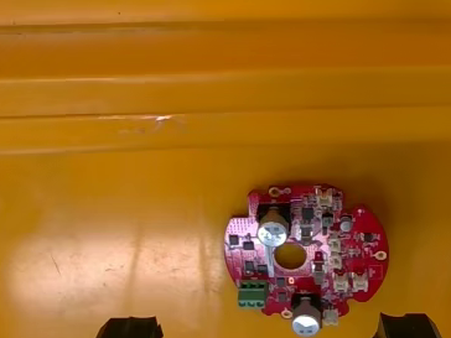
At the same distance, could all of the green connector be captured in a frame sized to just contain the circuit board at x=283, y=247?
yes

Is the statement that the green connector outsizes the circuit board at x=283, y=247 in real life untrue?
yes

